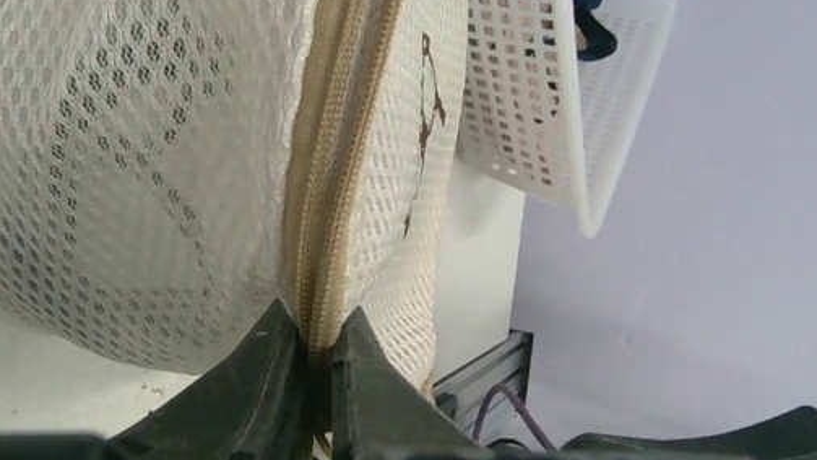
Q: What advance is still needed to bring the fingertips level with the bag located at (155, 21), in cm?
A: 3.7 cm.
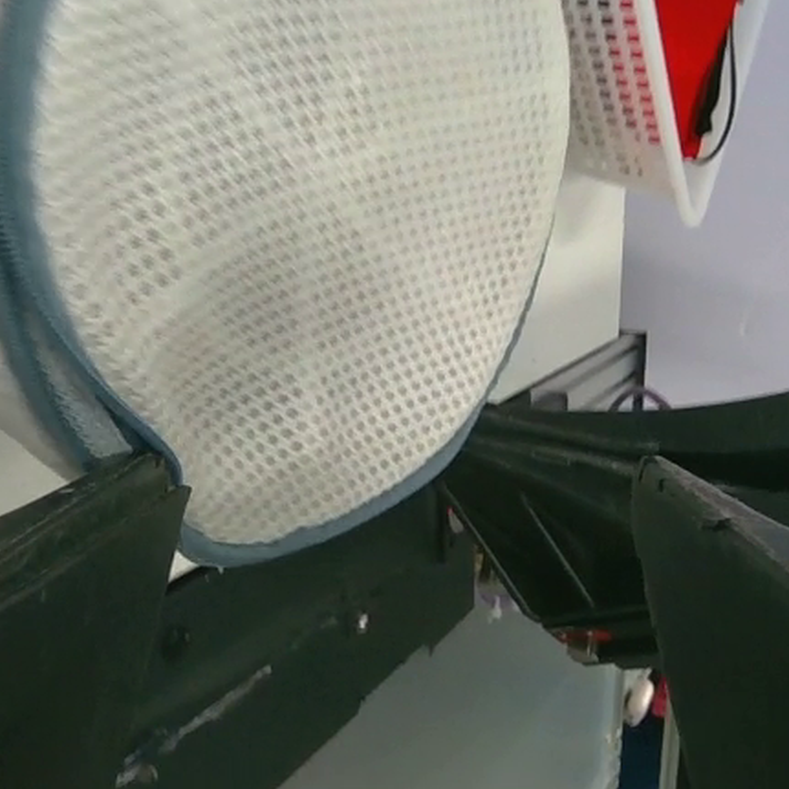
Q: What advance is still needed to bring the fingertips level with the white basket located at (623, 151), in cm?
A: 36.2 cm.
